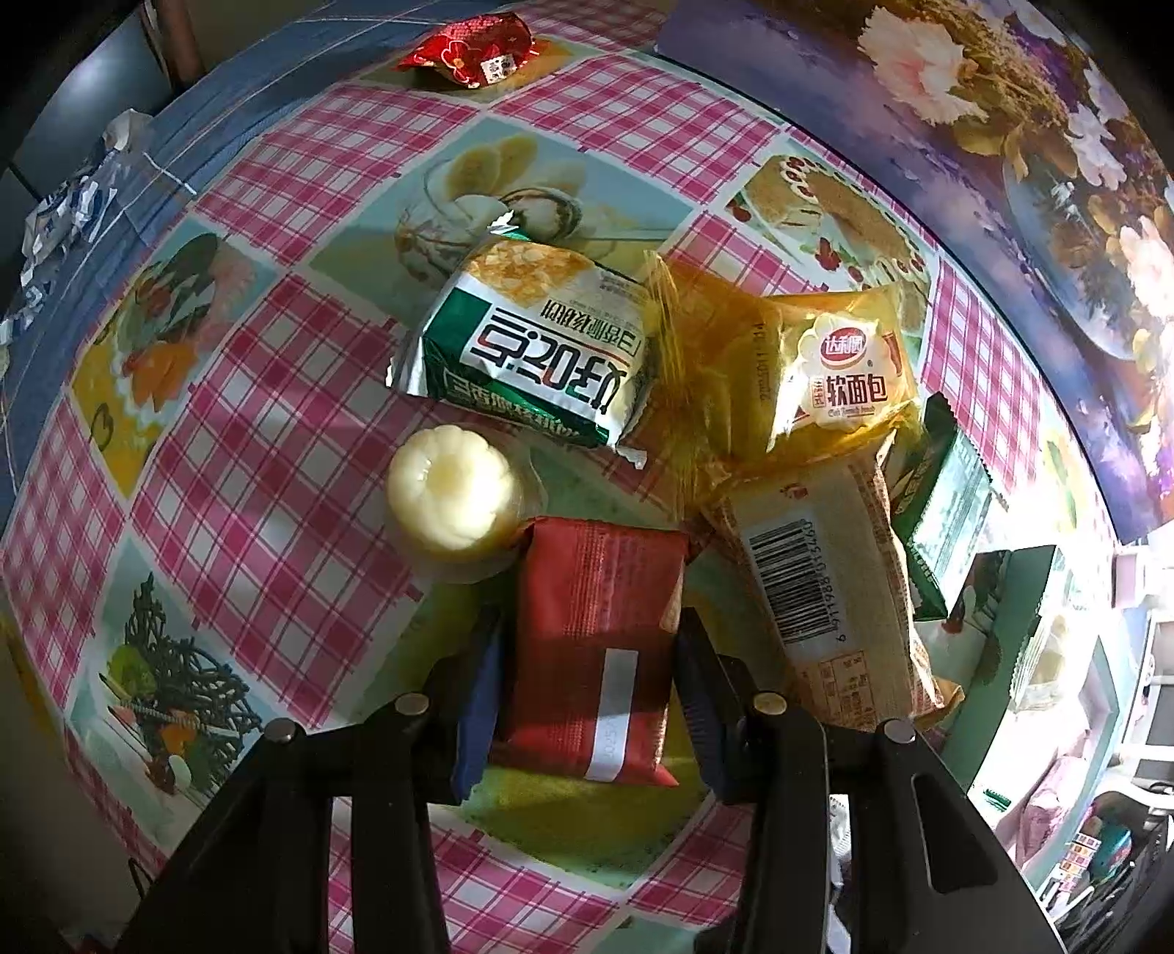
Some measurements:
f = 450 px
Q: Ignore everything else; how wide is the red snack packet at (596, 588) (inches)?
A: 1.5 inches.
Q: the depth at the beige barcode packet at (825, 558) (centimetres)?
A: 10.9 centimetres.
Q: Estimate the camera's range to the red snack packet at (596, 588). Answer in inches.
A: 4.3 inches.
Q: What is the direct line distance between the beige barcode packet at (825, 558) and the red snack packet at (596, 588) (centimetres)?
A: 6.2 centimetres.
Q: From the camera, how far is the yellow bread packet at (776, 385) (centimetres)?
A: 10.9 centimetres.
